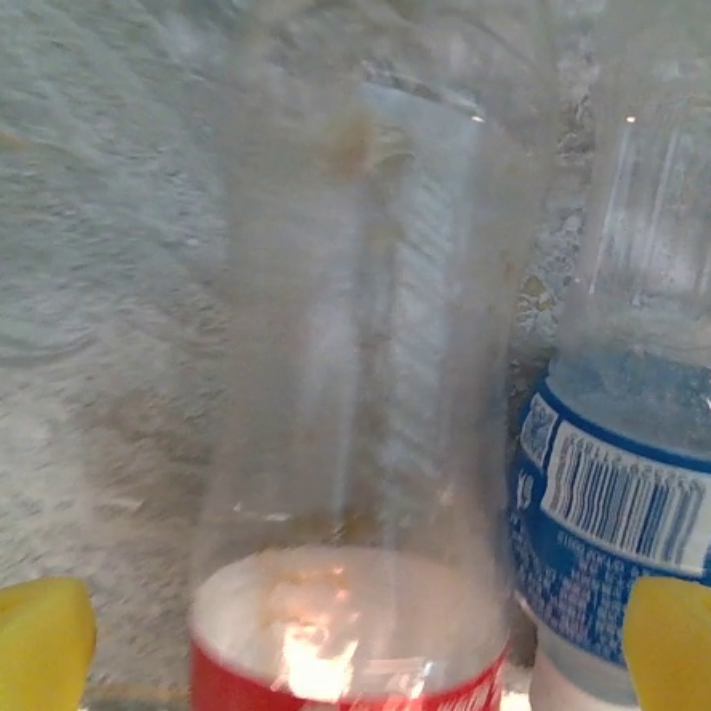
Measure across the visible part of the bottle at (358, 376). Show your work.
Real span ≈ 6.9 cm
Opposite edges: (226, 367), (504, 386)
Span in pixels = sqrt((504 - 226)^2 + (386 - 367)^2) = 279 px
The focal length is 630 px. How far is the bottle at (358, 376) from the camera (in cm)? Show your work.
Distance = focal length * real span / span in pixels = 630 * 6.9 / 279 = 15.6 cm
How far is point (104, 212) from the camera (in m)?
0.139
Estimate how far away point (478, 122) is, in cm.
15.1
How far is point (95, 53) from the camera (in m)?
0.135
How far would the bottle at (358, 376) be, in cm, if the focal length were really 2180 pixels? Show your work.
Distance = focal length * real span / span in pixels = 2180 * 6.9 / 279 = 53.9 cm
